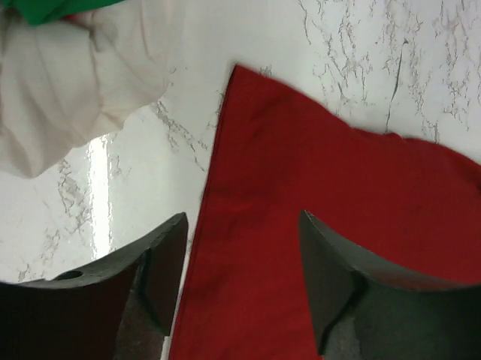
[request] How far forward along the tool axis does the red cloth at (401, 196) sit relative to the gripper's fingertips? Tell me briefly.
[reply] Approx. 129 millimetres.
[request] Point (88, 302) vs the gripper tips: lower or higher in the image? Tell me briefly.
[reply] In the image, point (88, 302) appears lower than the gripper tips.
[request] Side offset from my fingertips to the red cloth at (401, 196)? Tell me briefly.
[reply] It's 191 millimetres right.
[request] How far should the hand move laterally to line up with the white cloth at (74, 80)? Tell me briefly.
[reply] Roughly 80 millimetres left for the white cloth at (74, 80).
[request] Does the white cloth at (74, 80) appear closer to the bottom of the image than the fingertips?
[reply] No.
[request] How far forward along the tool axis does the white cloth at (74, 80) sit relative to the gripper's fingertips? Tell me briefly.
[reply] Still 45 millimetres.
